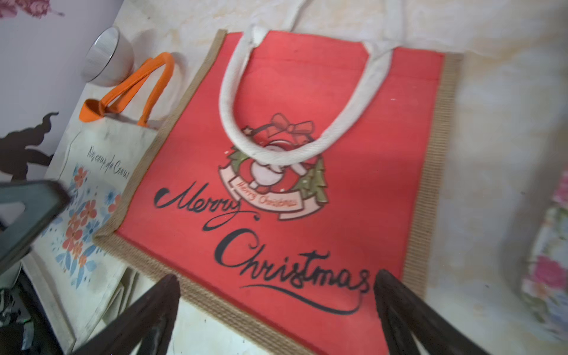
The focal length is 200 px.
Prompt: To reach the canvas bag near <277, 227>, does the white handle near <375, 72> need to go left or right, judging by the image?
Response: Left.

Prompt: Which vertical direction, in this photo, should the gripper move to put distance between itself and the white handle near <375, 72>?
Response: Down.

Prompt: Compared with the white handle near <375, 72>, is the canvas bag near <277, 227> down or up in the picture?
Response: Down.

